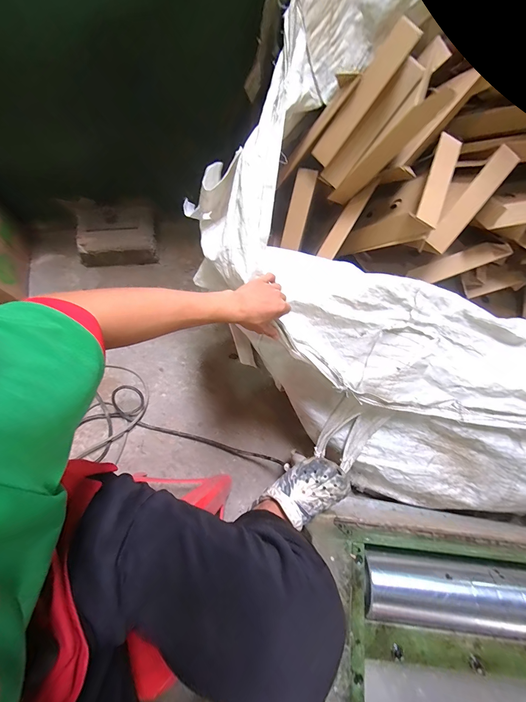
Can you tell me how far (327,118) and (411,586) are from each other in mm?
905

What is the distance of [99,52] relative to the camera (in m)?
0.82

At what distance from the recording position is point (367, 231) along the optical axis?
73.3 centimetres

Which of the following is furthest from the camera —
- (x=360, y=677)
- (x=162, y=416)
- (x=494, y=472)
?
(x=162, y=416)

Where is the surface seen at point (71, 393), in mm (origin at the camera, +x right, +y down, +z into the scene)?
(-151, 34, 231)

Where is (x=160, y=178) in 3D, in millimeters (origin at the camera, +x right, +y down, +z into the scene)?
(-484, -812, 1376)

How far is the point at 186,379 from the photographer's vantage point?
3.531 ft

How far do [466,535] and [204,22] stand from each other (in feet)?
5.41

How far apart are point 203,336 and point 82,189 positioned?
2.460 ft

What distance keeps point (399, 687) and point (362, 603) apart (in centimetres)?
17.0

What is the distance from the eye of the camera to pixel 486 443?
28.57 inches

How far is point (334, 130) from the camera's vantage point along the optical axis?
615mm

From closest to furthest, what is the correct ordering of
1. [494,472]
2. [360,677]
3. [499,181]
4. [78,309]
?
[78,309] < [360,677] < [499,181] < [494,472]

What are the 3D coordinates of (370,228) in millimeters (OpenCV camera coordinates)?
(267, -304, 725)

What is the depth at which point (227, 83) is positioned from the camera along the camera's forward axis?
1.25m

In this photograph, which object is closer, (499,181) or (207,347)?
(499,181)

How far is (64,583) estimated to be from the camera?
12.40 inches

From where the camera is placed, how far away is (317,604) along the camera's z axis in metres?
0.23

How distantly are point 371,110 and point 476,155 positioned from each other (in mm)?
296

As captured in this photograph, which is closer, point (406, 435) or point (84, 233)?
point (406, 435)

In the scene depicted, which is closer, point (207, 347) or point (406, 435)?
point (406, 435)

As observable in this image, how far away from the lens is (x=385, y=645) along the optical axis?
476mm

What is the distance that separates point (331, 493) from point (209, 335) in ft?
2.37
